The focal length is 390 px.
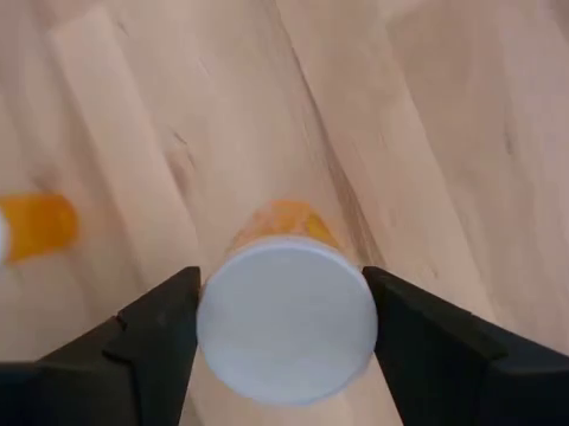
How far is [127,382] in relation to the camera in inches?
2.15

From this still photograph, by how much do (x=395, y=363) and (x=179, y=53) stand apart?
19.8 cm

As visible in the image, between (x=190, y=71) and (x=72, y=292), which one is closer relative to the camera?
(x=190, y=71)

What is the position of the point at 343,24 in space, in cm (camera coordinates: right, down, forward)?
(3.0, -9.9, 20.5)

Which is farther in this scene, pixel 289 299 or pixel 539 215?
pixel 539 215

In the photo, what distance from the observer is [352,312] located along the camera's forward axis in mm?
92

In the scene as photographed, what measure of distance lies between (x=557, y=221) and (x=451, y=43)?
10.5 centimetres

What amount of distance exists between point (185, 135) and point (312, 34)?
0.292 ft

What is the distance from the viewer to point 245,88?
214 millimetres

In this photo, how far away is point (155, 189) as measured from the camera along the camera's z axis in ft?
0.743

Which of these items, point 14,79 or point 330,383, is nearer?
point 330,383

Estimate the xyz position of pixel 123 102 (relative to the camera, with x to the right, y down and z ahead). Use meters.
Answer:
(-0.097, -0.067, 0.223)

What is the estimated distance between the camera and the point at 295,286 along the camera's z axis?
0.091 meters

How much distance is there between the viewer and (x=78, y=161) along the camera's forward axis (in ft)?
0.756

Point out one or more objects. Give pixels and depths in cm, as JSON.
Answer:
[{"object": "translucent orange white-capped bottle", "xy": [285, 310], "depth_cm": 9.2}]

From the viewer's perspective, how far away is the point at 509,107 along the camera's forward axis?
7.91 inches

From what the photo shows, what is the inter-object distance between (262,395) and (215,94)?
6.66 inches

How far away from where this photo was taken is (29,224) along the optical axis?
0.643 feet
